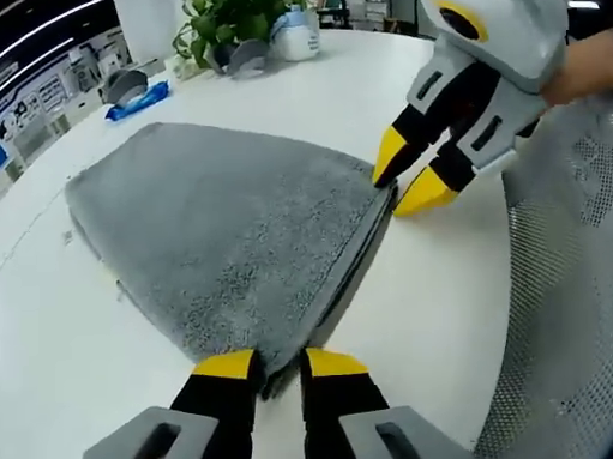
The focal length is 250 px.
- At what distance from the camera does the grey towel near (220,231) appear?
- Roughly 16.6cm.
- How far apart, point to point, are the spot at pixel (180,121) and the spot at pixel (371,138)?
- Just about 29.2cm.
- How far apart are the spot at pixel (295,381) and the grey towel near (220,231) in real space, point to point?
- About 10.7cm apart.
- i need the depth for the spot at pixel (180,121)
- 34.2cm or so.
- Say whether the spot at pixel (295,381) sits closer to the lens than the spot at pixel (163,204) does. (yes/no)
- yes
